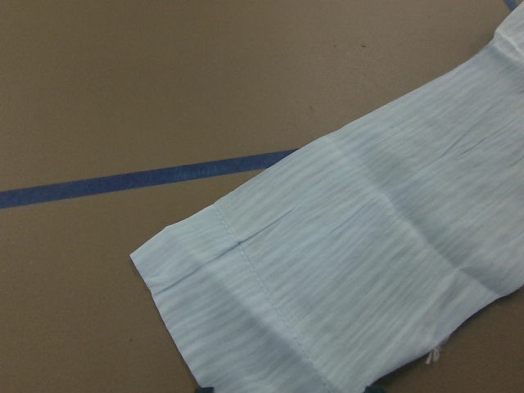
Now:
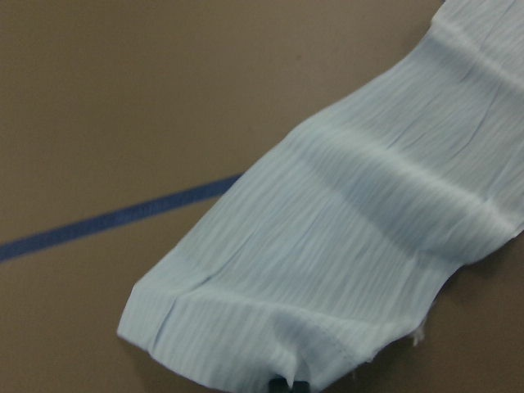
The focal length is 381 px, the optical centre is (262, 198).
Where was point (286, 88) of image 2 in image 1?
[346, 79]
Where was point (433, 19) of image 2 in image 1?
[497, 30]
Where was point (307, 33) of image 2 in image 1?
[370, 27]
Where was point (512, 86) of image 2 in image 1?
out of view
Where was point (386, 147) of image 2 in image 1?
[445, 148]
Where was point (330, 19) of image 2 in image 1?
[393, 16]
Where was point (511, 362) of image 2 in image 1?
out of view
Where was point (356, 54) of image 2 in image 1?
[418, 53]
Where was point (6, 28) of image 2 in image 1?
out of view
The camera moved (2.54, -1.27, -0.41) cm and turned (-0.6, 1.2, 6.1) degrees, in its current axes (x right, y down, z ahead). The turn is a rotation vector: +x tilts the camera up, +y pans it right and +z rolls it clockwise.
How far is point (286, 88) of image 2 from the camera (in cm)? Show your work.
Match in image 1: (346, 79)
Lens distortion: small
Without the rotation = (346, 79) rotated by (0.6, -1.2, -6.1) degrees = (325, 67)
Parallax in x = 325 - 286 = 39 px
Pixels from centre = 325 - 262 = 63 px
Depth = (focal length * move right - pixels from centre * move ahead) / parallax = (381 * 2.54 - 63 * (-0.41)) / 39 = (967.74 - (-25.83)) / 39 = 993.57 / 39 = 25.5 cm
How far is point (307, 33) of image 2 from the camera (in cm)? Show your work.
Match in image 1: (370, 27)
Lens distortion: small
Without the rotation = (370, 27) rotated by (0.6, -1.2, -6.1) degrees = (343, 13)
Parallax in x = 343 - 307 = 36 px
Pixels from centre = 343 - 262 = 81 px
Depth = (focal length * move right - pixels from centre * move ahead) / parallax = (381 * 2.54 - 81 * (-0.41)) / 36 = (967.74 - (-33.21)) / 36 = 1000.95 / 36 = 27.8 cm
